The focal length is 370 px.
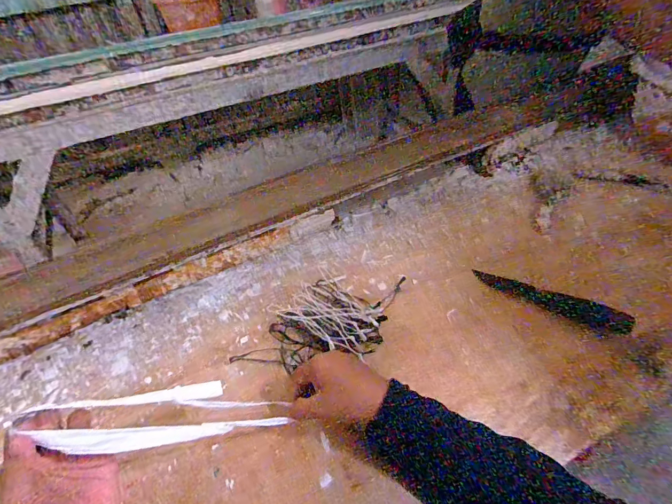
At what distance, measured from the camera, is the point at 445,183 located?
2.377 feet

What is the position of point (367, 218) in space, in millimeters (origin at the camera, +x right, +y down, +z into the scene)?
(58, -62, 669)

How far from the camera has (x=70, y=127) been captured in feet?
3.962

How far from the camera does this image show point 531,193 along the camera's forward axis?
69.5cm

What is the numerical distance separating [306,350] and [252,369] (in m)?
0.074

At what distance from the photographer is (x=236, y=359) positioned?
490 millimetres

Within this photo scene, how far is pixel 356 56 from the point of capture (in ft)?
4.671

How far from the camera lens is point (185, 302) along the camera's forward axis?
566 millimetres

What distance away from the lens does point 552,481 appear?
0.320m

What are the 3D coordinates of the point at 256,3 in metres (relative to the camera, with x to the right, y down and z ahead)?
(-0.346, -1.086, 1.601)

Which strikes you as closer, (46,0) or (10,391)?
(10,391)

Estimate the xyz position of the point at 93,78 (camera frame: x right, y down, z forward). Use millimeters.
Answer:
(-868, -621, 1314)

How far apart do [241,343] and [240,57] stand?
1.275 meters

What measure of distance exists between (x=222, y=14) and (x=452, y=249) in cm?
161.9

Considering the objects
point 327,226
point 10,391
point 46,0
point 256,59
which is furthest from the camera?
point 46,0

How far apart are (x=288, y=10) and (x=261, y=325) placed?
1.582 metres

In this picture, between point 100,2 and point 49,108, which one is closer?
point 49,108

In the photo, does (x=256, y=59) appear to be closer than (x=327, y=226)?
No

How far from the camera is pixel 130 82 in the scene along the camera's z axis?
132.3 centimetres

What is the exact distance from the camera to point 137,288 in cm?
55.0

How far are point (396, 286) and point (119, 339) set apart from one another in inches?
16.24

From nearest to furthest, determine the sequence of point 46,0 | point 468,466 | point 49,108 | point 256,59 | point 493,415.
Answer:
point 468,466 < point 493,415 < point 49,108 < point 256,59 < point 46,0

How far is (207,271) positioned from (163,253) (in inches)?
2.79
